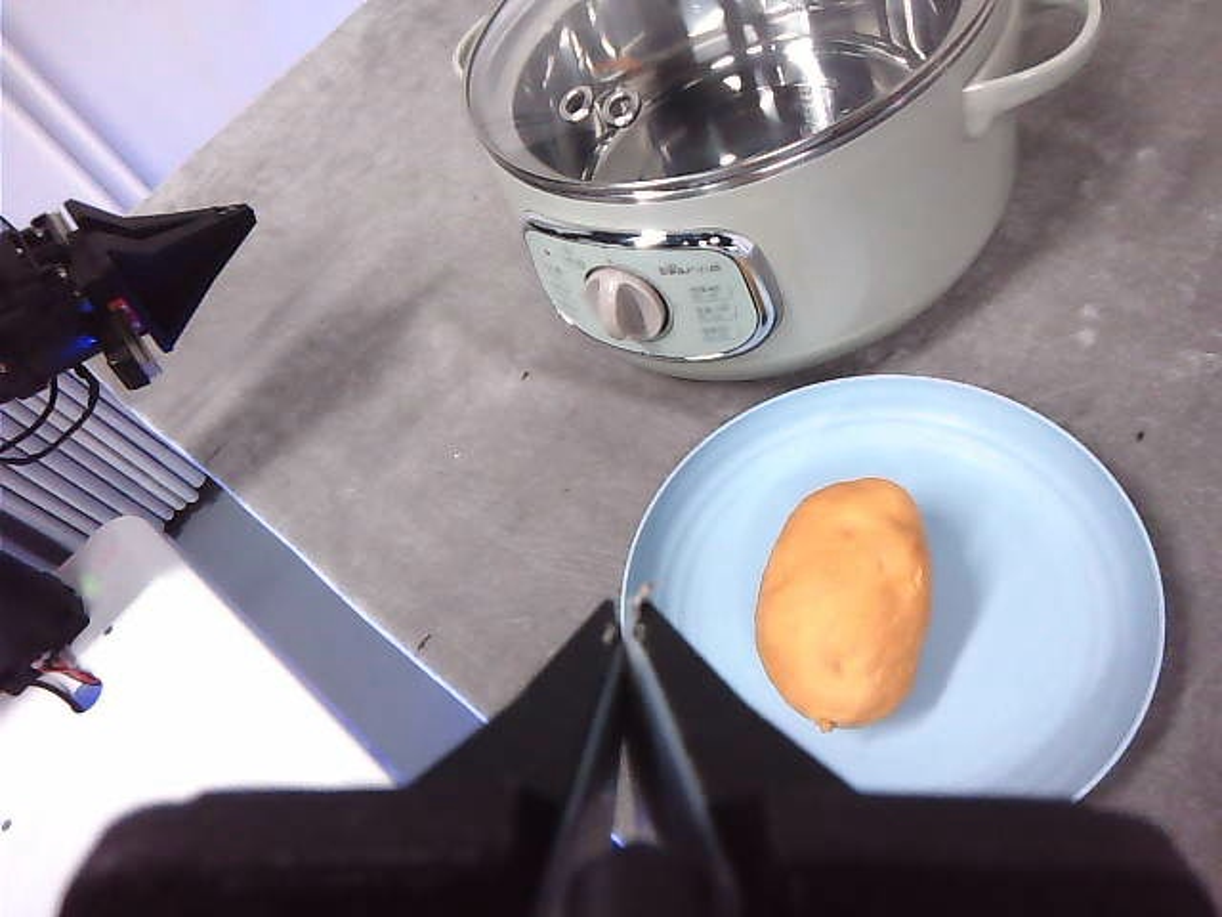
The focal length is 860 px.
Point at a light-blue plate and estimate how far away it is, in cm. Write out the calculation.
Location: (1041, 660)
Edges: (726, 426), (1126, 742)
Apparent size = √((1126 − 726)² + (742 − 426)²) = 510 px
Actual size ≈ 19.6 cm
Distance from the camera = focal length × actual size ÷ apparent size = 860 × 19.6 ÷ 510 = 33.1 cm
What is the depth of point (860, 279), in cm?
36.3
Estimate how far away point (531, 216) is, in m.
0.378
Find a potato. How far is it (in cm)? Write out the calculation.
Location: (842, 616)
Edges: (843, 482), (843, 725)
Apparent size = 725 − 482 = 243 px
Actual size ≈ 8.8 cm
Distance from the camera = focal length × actual size ÷ apparent size = 860 × 8.8 ÷ 243 = 31.1 cm
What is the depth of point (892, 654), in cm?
29.7
